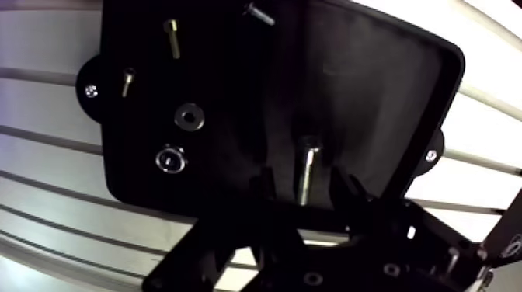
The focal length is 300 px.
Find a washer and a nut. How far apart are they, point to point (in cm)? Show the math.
Washer: pixel (188, 116), depth: about 16.8 cm
Nut: pixel (170, 158), depth: about 17.8 cm
Difference across the image: about 2.8 cm
Depth difference = 17.8 - 16.8 = 1.0 cm
Straight-line distance = sqrt(difference across the image^2 + depth difference^2) = sqrt(2.8^2 + 1.0^2) = 3.0 cm
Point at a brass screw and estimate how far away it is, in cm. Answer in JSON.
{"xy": [172, 37], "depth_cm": 14.1}
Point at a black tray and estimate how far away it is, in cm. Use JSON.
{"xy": [374, 86], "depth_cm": 15.8}
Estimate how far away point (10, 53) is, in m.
0.148
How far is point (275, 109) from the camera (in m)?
0.167
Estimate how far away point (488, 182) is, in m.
0.204
